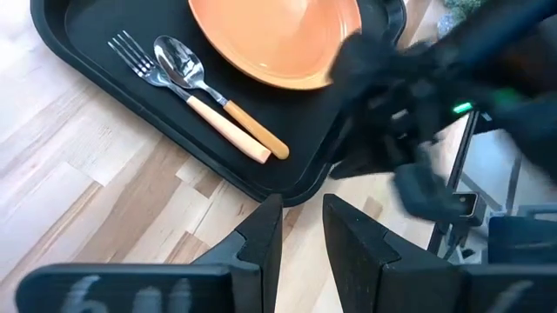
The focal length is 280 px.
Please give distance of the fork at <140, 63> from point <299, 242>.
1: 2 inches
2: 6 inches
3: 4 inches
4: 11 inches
4
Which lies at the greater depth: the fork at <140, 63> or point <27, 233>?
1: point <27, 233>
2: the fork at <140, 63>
2
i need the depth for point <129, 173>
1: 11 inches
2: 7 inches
1
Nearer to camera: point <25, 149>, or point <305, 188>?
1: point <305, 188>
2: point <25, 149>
2
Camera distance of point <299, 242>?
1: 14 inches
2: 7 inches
1
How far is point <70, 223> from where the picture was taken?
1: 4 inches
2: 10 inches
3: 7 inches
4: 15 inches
2
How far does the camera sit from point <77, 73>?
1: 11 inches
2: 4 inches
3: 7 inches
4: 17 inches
1
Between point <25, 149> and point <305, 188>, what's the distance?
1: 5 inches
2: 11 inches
2
